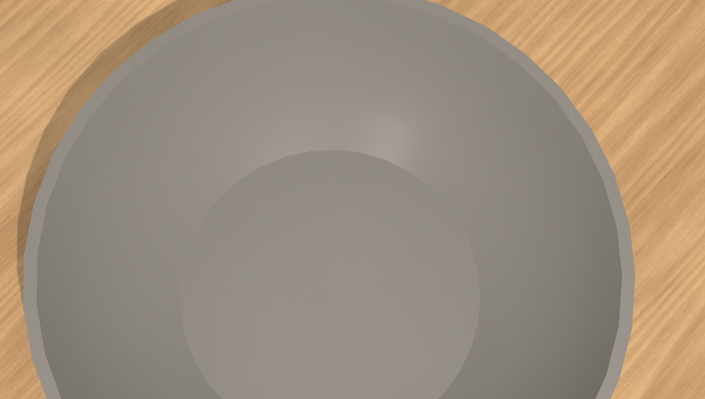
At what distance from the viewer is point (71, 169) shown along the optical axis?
30.6 centimetres

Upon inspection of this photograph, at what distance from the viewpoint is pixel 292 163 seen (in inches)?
13.23

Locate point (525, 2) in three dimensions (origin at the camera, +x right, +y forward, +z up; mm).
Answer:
(47, 354, 53)

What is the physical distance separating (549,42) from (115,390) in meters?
0.14

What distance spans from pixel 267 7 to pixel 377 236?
0.06m

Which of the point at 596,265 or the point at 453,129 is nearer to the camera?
the point at 596,265

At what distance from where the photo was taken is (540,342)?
31.3cm

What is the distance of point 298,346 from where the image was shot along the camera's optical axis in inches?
12.73

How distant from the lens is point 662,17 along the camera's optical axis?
35.3cm

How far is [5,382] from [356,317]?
0.09 metres

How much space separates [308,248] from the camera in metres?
0.33

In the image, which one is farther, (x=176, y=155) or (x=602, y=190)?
(x=176, y=155)

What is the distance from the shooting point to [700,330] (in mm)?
330

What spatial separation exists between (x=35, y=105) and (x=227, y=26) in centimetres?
6.2

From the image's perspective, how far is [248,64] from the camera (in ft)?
1.07

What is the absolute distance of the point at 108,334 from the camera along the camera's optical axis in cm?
31.0

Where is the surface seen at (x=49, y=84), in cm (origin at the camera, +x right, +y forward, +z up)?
(-8.0, 34.5, 3.0)

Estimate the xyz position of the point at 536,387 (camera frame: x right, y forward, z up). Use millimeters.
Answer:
(43, 307, -44)

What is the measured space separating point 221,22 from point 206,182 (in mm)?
42

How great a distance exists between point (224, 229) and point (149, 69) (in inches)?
1.80

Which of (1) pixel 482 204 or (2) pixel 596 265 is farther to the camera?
(1) pixel 482 204
